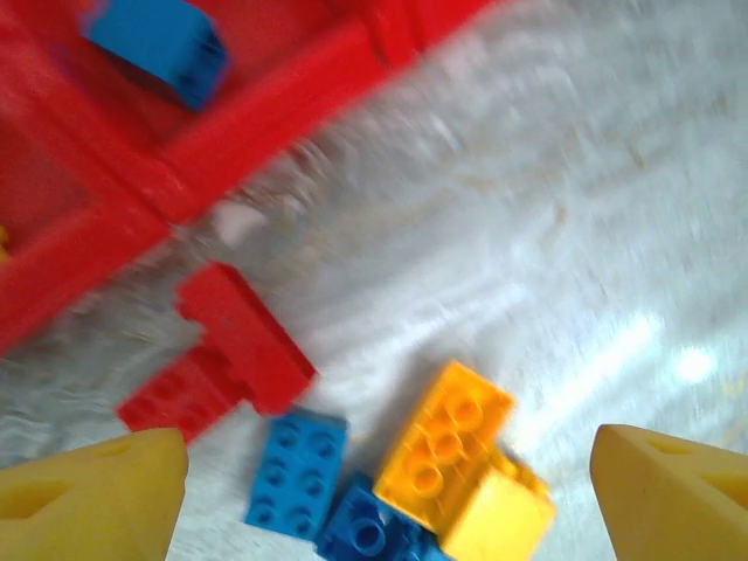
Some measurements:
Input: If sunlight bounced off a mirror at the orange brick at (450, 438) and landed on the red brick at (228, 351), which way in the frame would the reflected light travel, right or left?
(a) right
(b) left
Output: b
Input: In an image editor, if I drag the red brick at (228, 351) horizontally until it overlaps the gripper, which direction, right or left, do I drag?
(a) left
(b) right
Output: b
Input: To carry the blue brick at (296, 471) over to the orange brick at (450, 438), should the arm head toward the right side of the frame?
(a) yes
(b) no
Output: a
